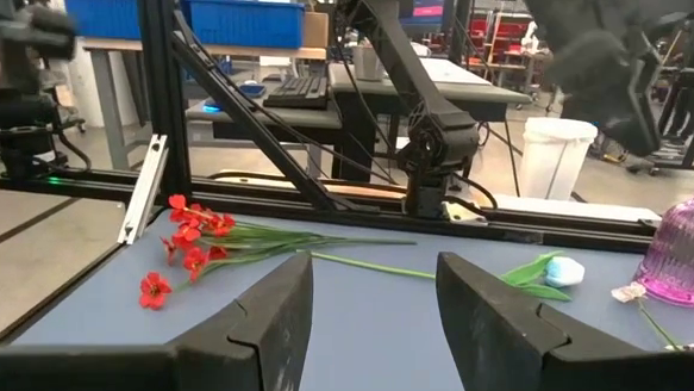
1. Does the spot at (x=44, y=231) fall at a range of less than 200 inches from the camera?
yes
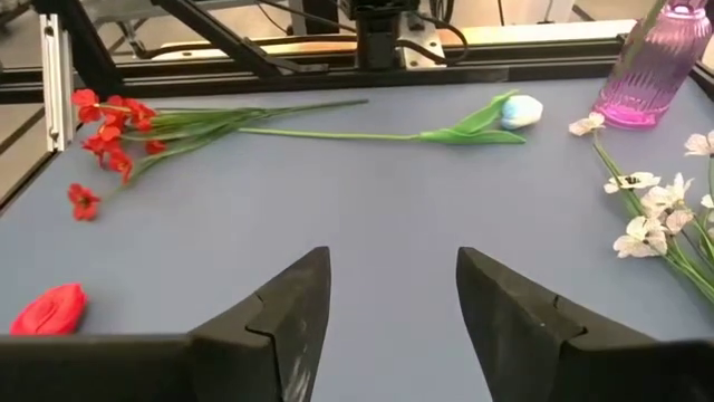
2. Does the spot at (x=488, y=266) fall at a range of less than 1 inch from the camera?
no
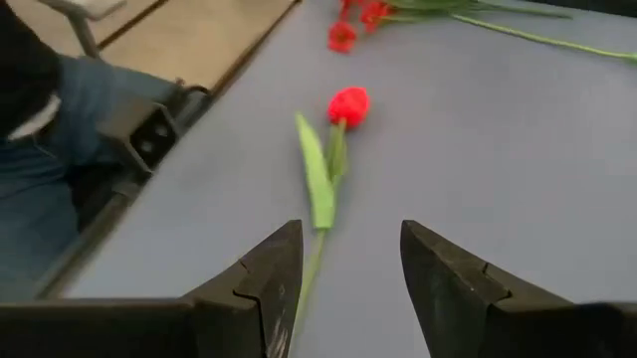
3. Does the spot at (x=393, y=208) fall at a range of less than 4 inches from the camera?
no
